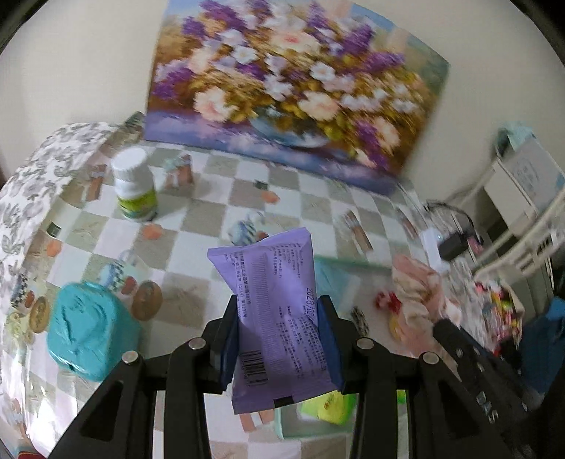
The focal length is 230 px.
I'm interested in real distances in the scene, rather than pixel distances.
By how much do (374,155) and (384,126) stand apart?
2.90 inches

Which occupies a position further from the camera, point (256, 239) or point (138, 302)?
point (256, 239)

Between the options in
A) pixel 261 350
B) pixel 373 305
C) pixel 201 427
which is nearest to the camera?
pixel 201 427

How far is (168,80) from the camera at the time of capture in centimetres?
33.6

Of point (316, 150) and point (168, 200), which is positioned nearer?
point (168, 200)

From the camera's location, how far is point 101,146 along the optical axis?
327mm

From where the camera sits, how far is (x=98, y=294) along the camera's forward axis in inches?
5.59

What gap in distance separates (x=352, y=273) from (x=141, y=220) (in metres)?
0.331

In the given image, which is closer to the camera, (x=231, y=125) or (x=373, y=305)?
(x=373, y=305)

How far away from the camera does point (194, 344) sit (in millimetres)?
71

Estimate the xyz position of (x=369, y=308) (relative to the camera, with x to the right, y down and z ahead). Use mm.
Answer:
(133, 118, 310)

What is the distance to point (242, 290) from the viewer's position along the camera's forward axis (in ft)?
0.360

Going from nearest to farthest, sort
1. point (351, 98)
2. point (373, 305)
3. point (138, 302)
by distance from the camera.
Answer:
point (138, 302), point (373, 305), point (351, 98)

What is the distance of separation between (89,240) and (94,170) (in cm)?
16.0

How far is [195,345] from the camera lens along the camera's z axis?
7.0 cm

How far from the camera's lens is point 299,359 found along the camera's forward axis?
0.100 meters

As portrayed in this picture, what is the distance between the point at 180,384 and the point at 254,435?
0.704ft

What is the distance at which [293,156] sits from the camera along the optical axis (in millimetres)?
462

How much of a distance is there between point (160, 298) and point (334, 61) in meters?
0.486

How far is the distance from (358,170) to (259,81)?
0.288 meters

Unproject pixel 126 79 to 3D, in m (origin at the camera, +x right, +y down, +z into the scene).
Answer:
(-0.383, -0.384, 0.369)

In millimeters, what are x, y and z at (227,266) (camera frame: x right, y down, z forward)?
(-29, 20, 116)

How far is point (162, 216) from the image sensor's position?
311 millimetres
